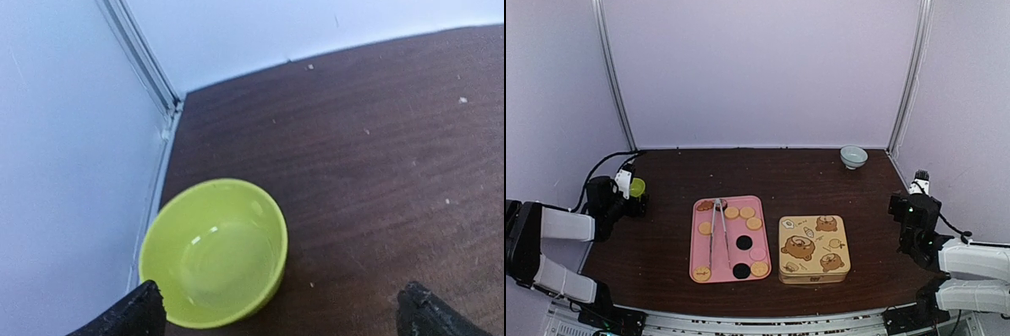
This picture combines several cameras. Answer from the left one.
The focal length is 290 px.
how far left or right do the fingers have to go to be in line with the lime-green bowl seen at (x=214, y=252)
No need to be exact. Reply in plain English.
Answer: With respect to the gripper tips, the lateral displacement of the lime-green bowl seen at (x=214, y=252) is 2 inches left.
how far do the fingers have to go forward to get to the lime-green bowl seen at (x=214, y=252)
No need to be exact. Reply in plain English.
Answer: The approach depth from the fingertips to the lime-green bowl seen at (x=214, y=252) is about 4 inches.
